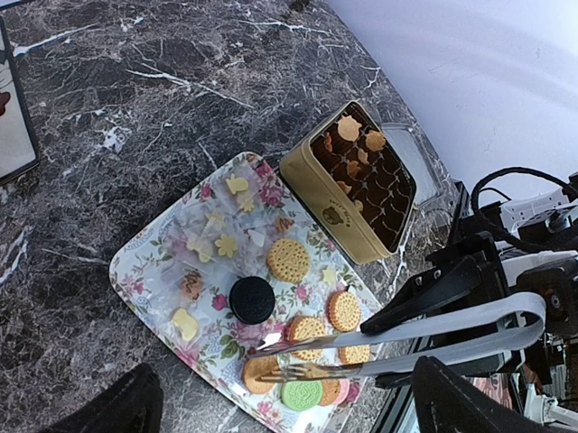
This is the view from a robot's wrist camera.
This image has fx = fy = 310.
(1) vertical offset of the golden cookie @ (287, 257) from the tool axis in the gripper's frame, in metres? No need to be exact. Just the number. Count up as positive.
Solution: -0.08
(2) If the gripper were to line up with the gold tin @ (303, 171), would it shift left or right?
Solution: right
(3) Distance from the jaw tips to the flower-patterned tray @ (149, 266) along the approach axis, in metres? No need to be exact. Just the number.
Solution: 0.15
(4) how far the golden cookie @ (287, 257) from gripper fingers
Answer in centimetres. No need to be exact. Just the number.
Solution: 23
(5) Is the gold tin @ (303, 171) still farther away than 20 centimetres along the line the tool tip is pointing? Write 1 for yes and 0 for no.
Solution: 1
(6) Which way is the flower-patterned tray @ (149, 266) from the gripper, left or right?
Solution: left
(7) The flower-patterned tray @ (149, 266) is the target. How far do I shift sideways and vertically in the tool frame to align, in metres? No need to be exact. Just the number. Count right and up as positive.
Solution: (-0.12, -0.05)
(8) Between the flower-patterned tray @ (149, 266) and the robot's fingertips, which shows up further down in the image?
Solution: the robot's fingertips
